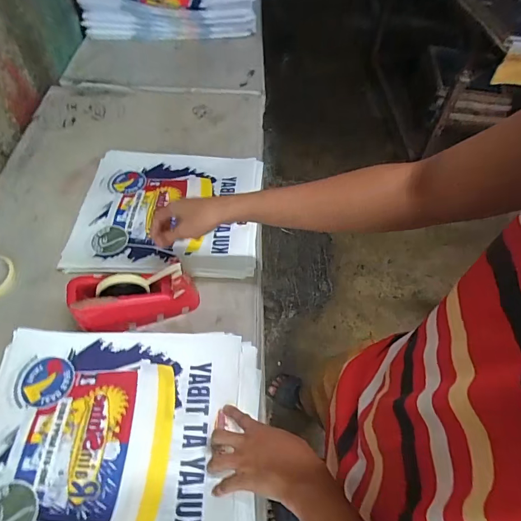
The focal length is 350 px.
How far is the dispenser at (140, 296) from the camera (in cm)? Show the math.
Endpoints: (69, 309), (196, 287)
True size ≈ 22.3 cm
Size in pixels = sqrt((196 - 69)^2 + (309 - 287)^2) = 129 px
Depth = focal length * true size / size in pixels = 350 * 22.3 / 129 = 60.5 cm
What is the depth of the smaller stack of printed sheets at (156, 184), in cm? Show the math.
Endpoints: (77, 216), (257, 226)
True size ≈ 40.4 cm
Size in pixels = sqrt((257 - 77)^2 + (226 - 216)^2) = 180 px
Depth = focal length * true size / size in pixels = 350 * 40.4 / 180 = 78.6 cm
